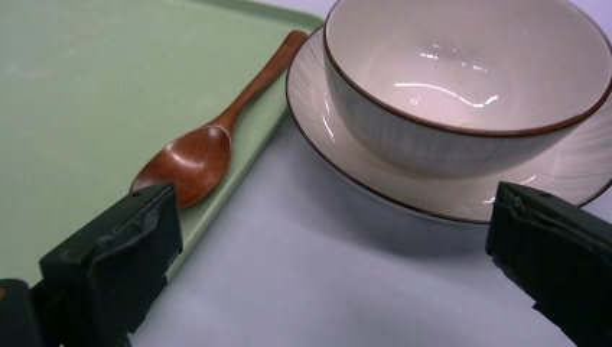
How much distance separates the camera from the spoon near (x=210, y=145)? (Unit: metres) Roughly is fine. Estimated at 0.18 metres.
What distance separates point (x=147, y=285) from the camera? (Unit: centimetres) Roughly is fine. It's 7 centimetres away.
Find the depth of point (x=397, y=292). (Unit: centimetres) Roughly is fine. That's 14 centimetres.
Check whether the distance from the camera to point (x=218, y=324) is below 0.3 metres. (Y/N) Y
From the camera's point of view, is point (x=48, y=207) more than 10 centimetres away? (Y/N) Y
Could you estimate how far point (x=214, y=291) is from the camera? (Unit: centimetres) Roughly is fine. Maybe 15 centimetres.
